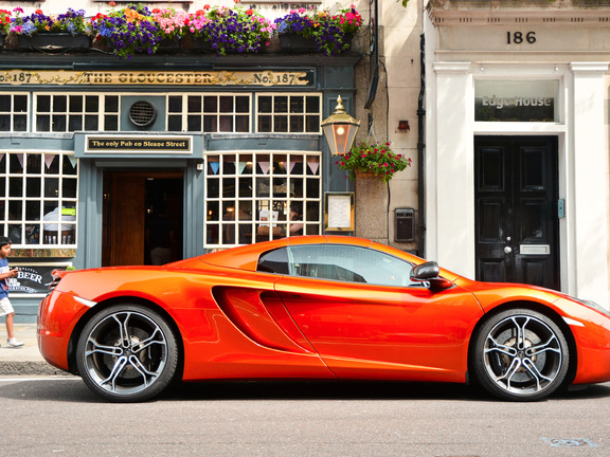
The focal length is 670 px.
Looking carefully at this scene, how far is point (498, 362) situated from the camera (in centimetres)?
505

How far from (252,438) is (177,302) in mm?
1405

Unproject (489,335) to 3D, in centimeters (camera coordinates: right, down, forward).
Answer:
(139, 81, 501)

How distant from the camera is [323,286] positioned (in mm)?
5108

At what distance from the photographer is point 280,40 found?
10.5 m

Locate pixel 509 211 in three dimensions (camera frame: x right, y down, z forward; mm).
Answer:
(3281, -280, 10632)

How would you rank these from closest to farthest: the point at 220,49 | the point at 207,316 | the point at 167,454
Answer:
the point at 167,454 → the point at 207,316 → the point at 220,49

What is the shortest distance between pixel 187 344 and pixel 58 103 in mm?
7083

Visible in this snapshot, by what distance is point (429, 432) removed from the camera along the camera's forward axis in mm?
4132

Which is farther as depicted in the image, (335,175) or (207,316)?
(335,175)

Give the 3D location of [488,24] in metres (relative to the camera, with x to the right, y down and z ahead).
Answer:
(2.85, -3.17, 10.32)

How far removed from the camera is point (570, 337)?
16.6ft

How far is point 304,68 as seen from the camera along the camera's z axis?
10642 mm

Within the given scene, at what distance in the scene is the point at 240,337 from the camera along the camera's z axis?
197 inches

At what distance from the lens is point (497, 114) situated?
34.8 feet

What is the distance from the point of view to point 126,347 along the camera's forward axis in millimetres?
5012

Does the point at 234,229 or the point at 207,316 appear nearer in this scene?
the point at 207,316

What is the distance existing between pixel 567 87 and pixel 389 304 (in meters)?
6.94

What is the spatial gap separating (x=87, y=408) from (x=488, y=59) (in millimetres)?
8090

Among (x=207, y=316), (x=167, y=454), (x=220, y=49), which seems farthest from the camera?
(x=220, y=49)

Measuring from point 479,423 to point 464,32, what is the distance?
7534mm

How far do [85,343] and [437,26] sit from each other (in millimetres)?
7639

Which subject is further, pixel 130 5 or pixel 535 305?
pixel 130 5
